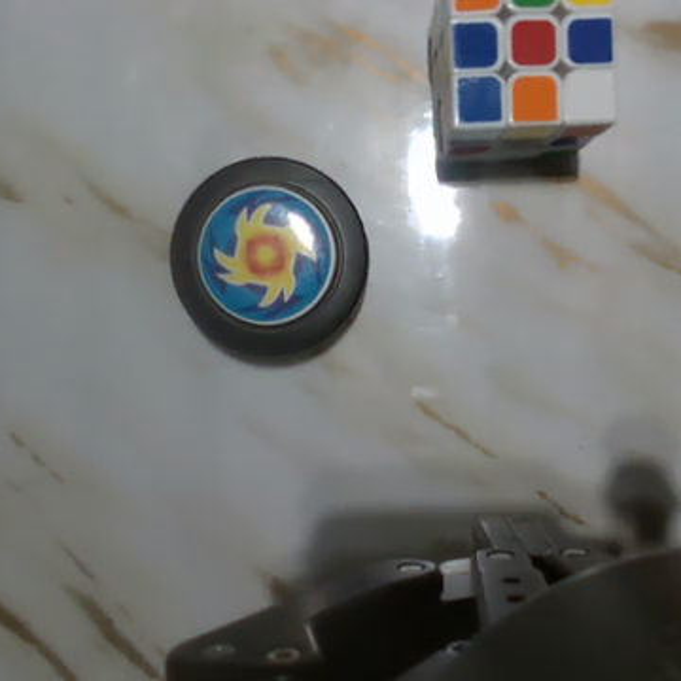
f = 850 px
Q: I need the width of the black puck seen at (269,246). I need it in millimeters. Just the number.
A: 72
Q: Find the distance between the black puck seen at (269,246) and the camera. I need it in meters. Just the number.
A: 0.310
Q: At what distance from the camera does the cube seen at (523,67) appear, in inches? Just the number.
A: 11.1
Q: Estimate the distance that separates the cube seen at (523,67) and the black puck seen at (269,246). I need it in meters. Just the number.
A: 0.106
